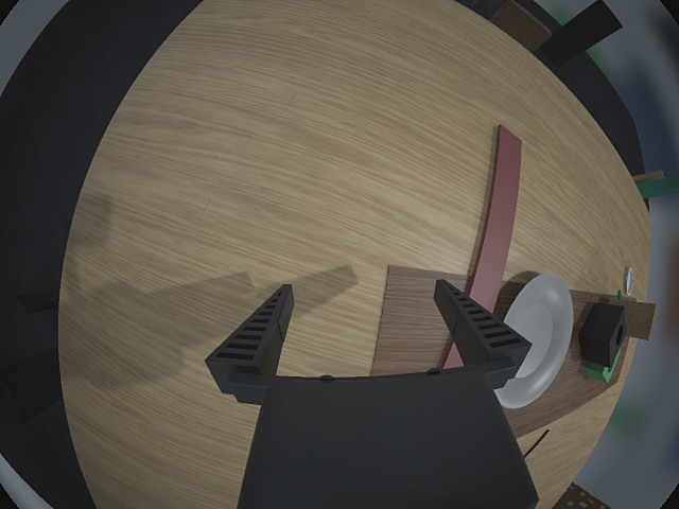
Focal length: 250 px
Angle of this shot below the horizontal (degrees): 81
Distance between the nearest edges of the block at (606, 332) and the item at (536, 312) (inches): 2.1
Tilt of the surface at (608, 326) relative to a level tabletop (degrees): 90
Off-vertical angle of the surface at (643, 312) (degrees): 0
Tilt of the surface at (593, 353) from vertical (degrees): 0
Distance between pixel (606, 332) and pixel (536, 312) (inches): 5.8
